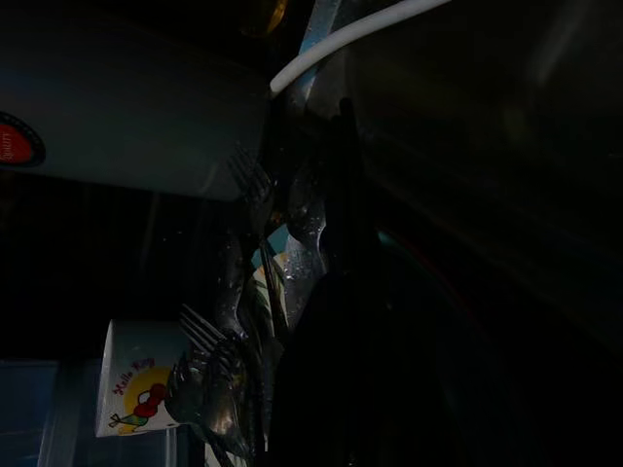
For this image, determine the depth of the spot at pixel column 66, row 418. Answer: 33.3 cm
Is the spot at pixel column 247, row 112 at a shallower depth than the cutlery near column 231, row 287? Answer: No
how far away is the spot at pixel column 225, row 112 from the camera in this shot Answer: 28.2 cm
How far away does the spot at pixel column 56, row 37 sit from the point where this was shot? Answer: 23.1 cm
